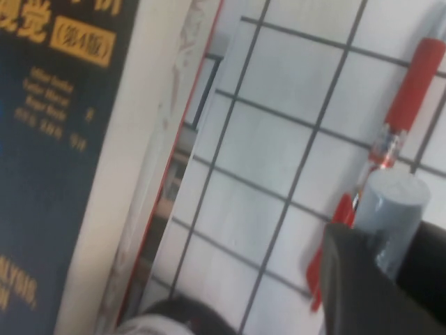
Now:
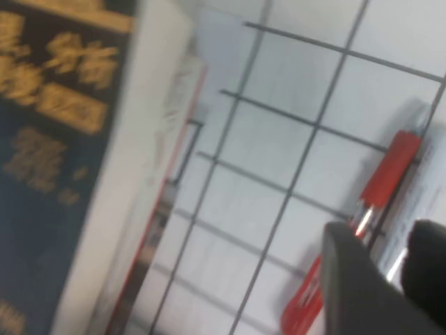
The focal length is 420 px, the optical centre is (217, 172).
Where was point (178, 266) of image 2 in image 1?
[197, 218]
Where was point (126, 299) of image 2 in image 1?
[145, 254]
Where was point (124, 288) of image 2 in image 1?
[142, 244]
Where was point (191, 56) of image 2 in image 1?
out of view
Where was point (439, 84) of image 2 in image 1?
out of view
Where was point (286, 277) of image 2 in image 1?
[313, 225]
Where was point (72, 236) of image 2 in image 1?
[79, 189]
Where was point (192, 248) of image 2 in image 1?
[211, 199]
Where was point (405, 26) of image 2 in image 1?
out of view
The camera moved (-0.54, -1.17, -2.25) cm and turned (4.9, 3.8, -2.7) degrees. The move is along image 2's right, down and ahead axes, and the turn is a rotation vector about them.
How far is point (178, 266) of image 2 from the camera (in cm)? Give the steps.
In image 1: (197, 218)
Lens distortion: small
Without the rotation = (197, 218) rotated by (-4.9, -3.8, 2.7) degrees = (165, 253)
Shift in x = 165 − 178 = -13 px
Pixels from centre = 165 − 217 = -52 px
Depth = (focal length × move right − pixels from centre × move ahead) / shift = (420 × (-0.54) − (-52) × (-2.25)) / (-13) = (-226.8 − 117) / (-13) = -343.8 / (-13) = 26.4 cm
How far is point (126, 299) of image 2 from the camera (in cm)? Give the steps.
In image 1: (145, 254)
Lens distortion: small
Without the rotation = (145, 254) rotated by (-4.9, -3.8, 2.7) degrees = (109, 289)
Shift in x = 109 − 126 = -17 px
Pixels from centre = 109 − 217 = -108 px
Depth = (focal length × move right − pixels from centre × move ahead) / shift = (420 × (-0.54) − (-108) × (-2.25)) / (-17) = (-226.8 − 243) / (-17) = -469.8 / (-17) = 27.6 cm
